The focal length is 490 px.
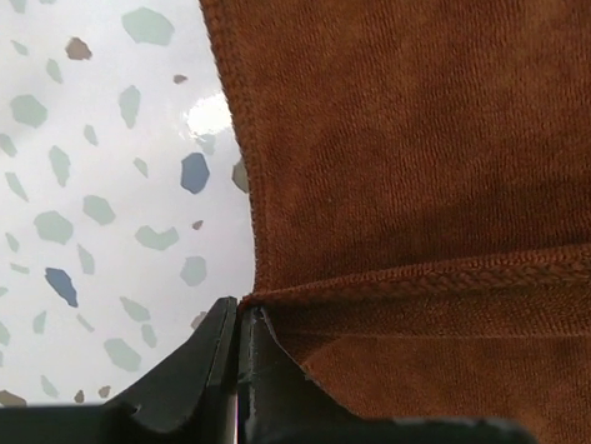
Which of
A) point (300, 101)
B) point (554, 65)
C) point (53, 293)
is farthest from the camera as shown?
point (53, 293)

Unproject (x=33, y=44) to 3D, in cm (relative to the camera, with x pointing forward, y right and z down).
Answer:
(18.7, -10.4, -7.1)

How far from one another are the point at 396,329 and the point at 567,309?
5.1 centimetres

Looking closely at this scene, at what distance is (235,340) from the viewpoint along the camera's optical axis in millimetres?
108

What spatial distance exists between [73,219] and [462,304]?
0.522 feet

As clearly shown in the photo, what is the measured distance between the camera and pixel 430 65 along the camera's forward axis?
0.155m

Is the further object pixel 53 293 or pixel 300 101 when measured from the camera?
pixel 53 293

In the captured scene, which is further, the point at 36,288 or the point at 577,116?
the point at 36,288

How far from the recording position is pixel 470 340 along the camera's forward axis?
0.569 feet

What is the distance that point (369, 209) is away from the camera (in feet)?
0.558

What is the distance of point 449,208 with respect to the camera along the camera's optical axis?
163 mm

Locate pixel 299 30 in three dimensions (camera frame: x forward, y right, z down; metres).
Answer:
(0.163, 0.001, -0.064)

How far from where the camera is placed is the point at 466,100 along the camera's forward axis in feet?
0.507

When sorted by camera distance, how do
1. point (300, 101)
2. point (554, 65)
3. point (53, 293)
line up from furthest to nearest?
point (53, 293)
point (300, 101)
point (554, 65)

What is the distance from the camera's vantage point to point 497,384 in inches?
6.90

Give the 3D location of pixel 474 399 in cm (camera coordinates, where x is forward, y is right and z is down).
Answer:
(17.8, 6.4, 6.4)

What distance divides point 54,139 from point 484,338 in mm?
183

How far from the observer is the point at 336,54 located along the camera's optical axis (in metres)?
0.162

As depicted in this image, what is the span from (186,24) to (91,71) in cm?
4.4

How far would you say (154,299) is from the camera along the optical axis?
206 mm

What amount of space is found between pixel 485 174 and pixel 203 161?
0.099 metres
